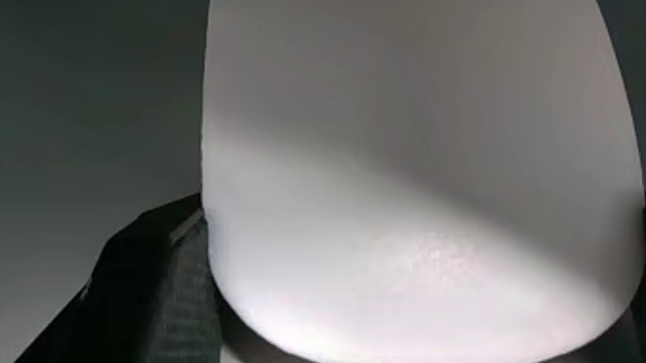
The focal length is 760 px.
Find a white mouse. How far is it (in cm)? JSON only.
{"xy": [425, 192], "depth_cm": 9.1}
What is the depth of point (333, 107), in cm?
9.6
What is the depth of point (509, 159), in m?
0.10
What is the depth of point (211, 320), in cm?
8.9
